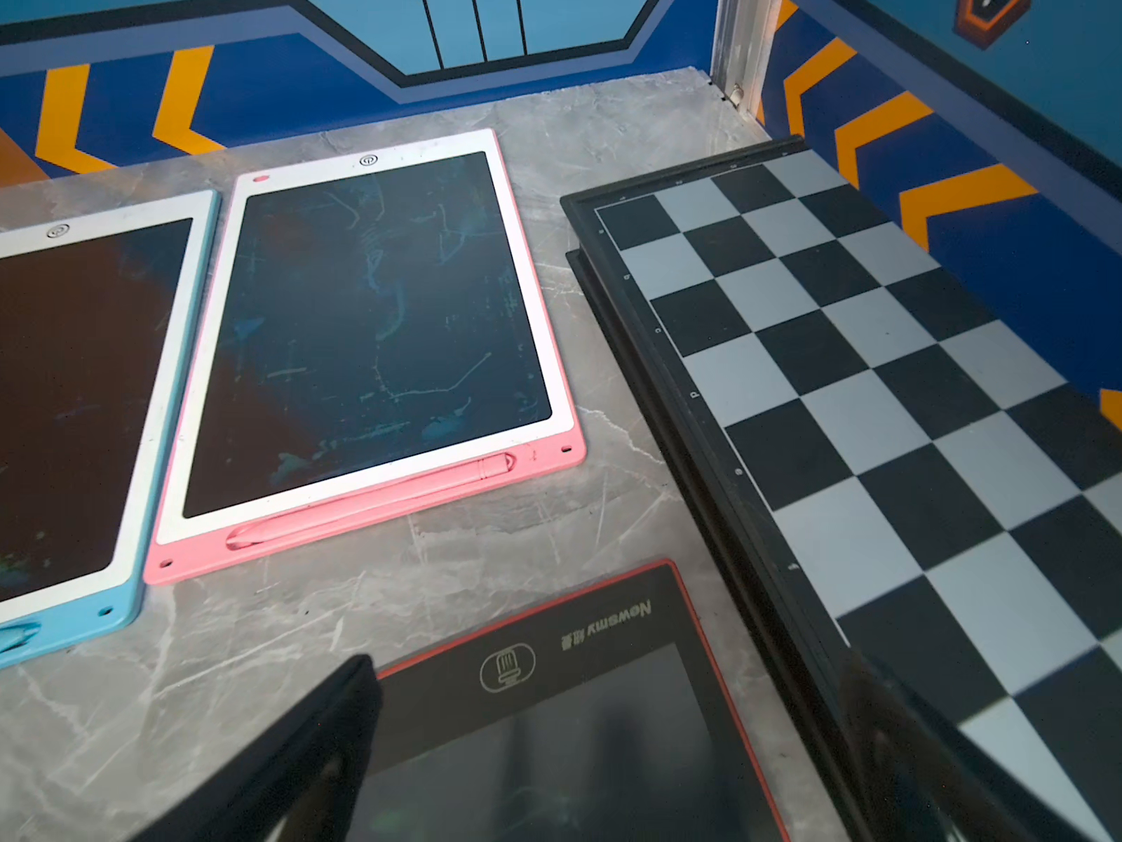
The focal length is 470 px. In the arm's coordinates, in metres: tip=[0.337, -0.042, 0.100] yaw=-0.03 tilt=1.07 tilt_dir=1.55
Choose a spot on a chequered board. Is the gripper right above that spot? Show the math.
Chequered board: pixel (935, 437)
Where the gripper would land: (620, 715)
Gap right in the image ~ 0.124 m
Gap up in the image ~ 0.085 m
Image right, in the arm's axes = (cos(yaw), sin(yaw)) = (cos(-0.03), sin(-0.03)) = (1.000, -0.030)
Image up, in the arm's axes = (-sin(yaw), cos(yaw)) = (0.030, 1.000)
Move = gap right * image right + gap up * image up = 0.124 * (1.000, -0.030) + 0.085 * (0.030, 1.000) = (0.127, 0.081) m
Target = tip + move = (0.337, -0.042) + (0.127, 0.081) = (0.464, 0.039) m
Distance to move = sqrt(0.127**2 + 0.081**2) = 0.151 m
Lined up (within 0.02 m)? 0.151 >= 0.02, so no
